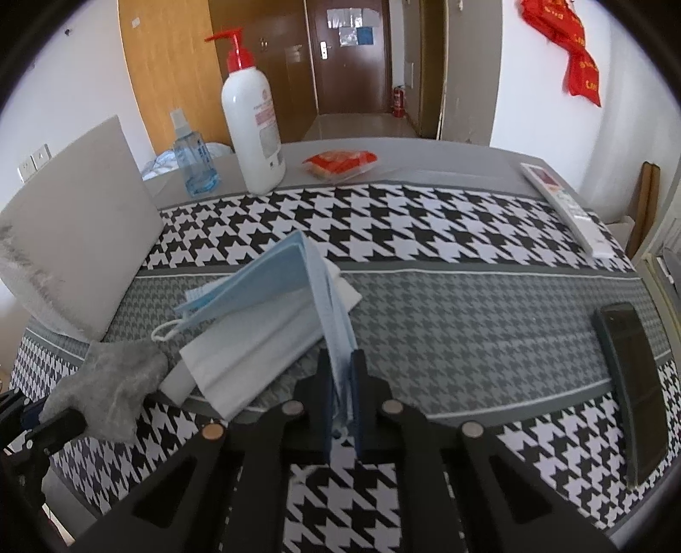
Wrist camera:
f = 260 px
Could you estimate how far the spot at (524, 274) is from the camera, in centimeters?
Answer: 17.9
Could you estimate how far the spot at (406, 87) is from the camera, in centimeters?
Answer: 246.0
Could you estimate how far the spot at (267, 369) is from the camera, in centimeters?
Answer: 13.9
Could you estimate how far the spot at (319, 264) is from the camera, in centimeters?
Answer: 12.5
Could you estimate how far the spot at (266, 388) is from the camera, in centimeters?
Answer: 14.2
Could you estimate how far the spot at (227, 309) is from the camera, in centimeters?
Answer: 14.1
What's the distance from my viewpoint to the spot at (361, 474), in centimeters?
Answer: 10.8
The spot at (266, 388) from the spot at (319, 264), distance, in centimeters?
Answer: 8.0
